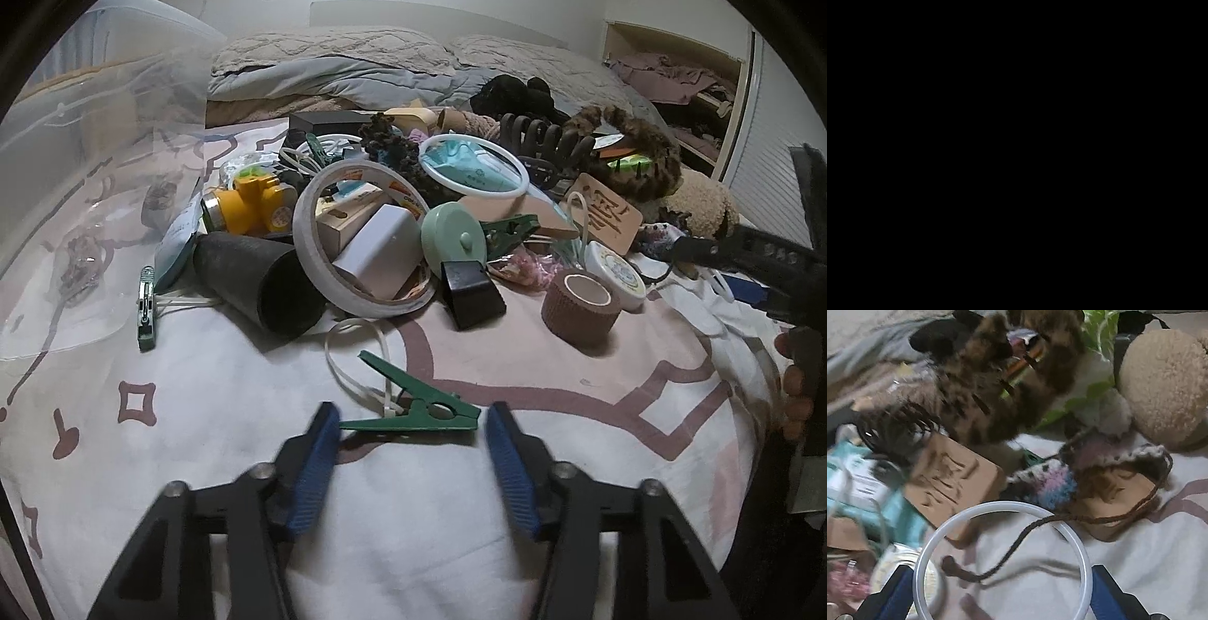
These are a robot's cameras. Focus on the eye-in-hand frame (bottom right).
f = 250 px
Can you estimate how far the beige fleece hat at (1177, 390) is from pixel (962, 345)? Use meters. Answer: 0.220
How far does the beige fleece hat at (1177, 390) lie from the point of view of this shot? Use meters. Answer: 0.158
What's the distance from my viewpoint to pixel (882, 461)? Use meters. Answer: 0.229
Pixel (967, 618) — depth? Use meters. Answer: 0.131
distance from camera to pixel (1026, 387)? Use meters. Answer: 0.160
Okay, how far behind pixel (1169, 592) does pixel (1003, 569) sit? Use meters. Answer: 0.044
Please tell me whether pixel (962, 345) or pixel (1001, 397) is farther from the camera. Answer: pixel (962, 345)
